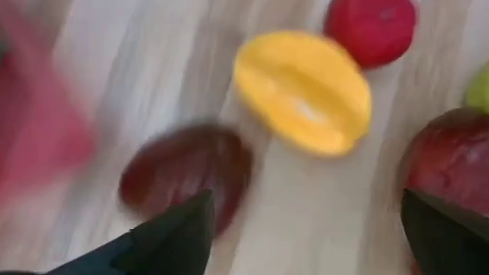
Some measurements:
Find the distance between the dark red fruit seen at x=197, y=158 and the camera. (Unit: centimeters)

19.1

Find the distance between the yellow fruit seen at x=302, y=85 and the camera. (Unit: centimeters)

21.3

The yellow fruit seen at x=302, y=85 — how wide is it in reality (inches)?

3.8

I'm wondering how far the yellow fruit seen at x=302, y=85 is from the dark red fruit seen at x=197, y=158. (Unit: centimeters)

8.0

